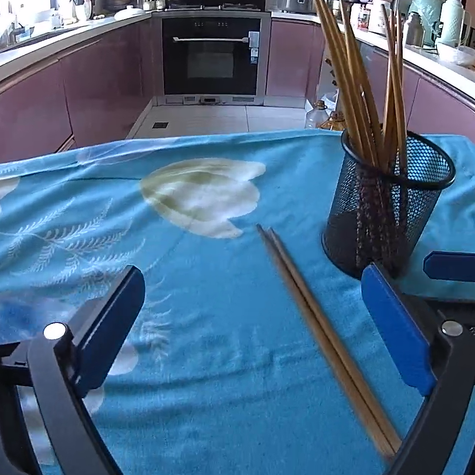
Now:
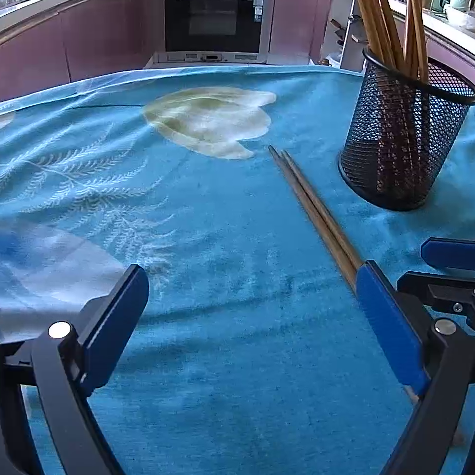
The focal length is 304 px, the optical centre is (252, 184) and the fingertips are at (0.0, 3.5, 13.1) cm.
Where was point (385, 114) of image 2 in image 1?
[363, 197]
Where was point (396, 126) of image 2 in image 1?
[374, 207]
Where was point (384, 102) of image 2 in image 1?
[362, 186]
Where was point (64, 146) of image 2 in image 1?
[68, 221]
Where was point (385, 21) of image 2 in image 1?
[365, 101]
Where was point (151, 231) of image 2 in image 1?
[151, 309]
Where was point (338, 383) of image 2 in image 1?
[312, 438]
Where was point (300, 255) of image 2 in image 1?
[281, 330]
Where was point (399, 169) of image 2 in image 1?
[376, 246]
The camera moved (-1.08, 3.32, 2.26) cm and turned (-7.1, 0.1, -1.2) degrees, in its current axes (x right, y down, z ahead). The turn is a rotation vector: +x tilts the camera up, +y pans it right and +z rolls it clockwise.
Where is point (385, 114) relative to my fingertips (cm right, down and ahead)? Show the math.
In image 1: (363, 197)
Lens distortion: too large to triangulate
Depth by eye ≈ 17.9 cm
Right of the camera ≈ 8.6 cm
Down from the camera ≈ -4.5 cm
Offset = (right, down, depth) - fingertips = (8.6, -4.5, 17.9) - (0.0, 3.5, 13.1) = (8.6, -8.0, 4.8) cm
Between the fingers? no
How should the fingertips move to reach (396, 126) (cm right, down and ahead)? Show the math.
In image 1: (374, 207)
Lens distortion: too large to triangulate
Depth by eye ≈ 17.6 cm
Right of the camera ≈ 9.2 cm
Down from the camera ≈ -3.7 cm
Offset = (right, down, depth) - fingertips = (9.2, -3.7, 17.6) - (0.0, 3.5, 13.1) = (9.2, -7.2, 4.5) cm
Between the fingers? no
